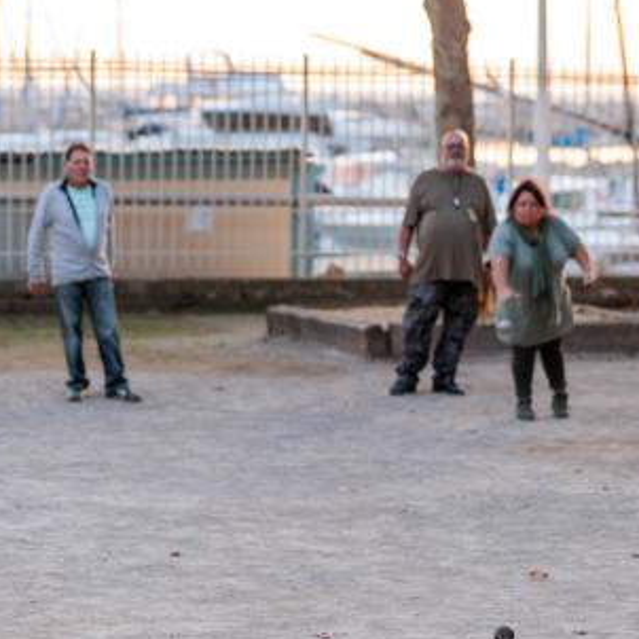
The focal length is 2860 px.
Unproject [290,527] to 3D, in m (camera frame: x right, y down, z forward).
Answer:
(-0.13, 0.93, 12.79)

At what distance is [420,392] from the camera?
20338mm

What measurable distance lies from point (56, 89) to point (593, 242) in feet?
21.3

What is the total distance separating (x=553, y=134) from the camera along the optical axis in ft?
104

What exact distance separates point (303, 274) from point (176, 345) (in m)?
6.31

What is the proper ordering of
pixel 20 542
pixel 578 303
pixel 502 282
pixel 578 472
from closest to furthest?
pixel 20 542 → pixel 578 472 → pixel 502 282 → pixel 578 303

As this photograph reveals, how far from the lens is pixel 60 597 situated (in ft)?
34.8

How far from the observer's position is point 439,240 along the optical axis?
1999 cm

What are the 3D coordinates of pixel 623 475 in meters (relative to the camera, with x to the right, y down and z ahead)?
(1.59, 0.81, 14.97)

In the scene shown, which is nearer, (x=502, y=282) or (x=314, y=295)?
(x=502, y=282)

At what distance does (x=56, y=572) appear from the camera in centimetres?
1129

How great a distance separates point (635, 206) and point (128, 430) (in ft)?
53.8

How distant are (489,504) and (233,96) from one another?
675 inches

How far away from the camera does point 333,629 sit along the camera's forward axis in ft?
32.6

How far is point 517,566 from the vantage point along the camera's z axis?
38.0ft

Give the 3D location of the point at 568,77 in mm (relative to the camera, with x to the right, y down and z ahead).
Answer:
(2644, -2576, 30571)

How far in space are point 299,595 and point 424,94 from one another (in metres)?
20.2

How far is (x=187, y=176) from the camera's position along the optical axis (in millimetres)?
31219

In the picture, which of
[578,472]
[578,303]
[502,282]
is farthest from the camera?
[578,303]

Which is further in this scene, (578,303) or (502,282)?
(578,303)

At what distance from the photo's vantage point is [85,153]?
18839mm

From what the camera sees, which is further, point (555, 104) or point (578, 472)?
point (555, 104)

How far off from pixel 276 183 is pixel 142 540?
19.1m
